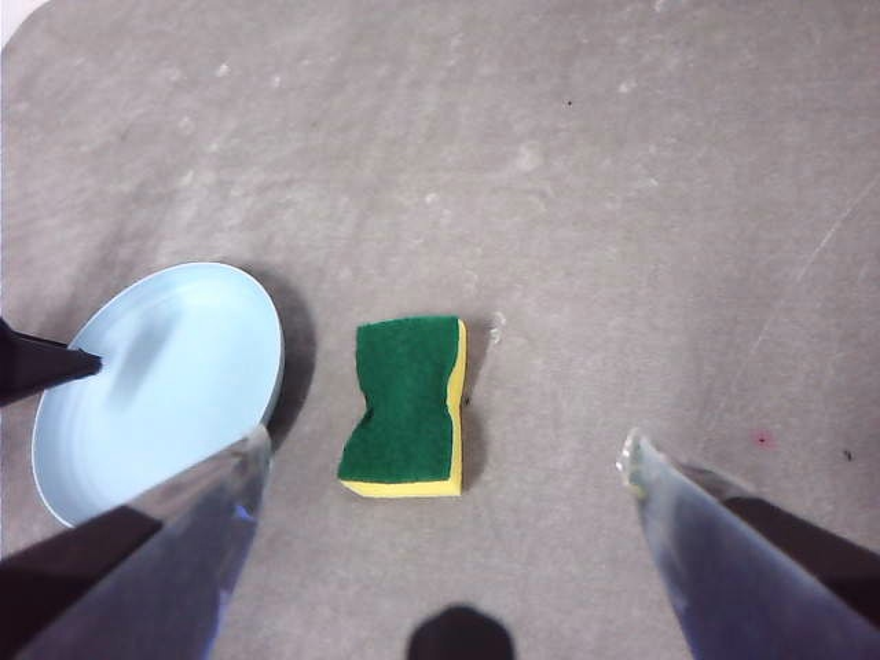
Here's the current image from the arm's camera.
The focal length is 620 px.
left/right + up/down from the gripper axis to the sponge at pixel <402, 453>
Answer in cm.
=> Left: 2.6cm / down: 11.3cm.
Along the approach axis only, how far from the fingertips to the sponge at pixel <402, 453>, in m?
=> 0.174m.
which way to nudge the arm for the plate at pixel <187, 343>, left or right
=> Left.
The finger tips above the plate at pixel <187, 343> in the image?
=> No.
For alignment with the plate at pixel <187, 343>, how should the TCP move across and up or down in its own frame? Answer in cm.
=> Left: 19.7cm / down: 10.7cm.
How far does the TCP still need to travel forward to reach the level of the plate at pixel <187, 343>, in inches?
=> 12.4in.
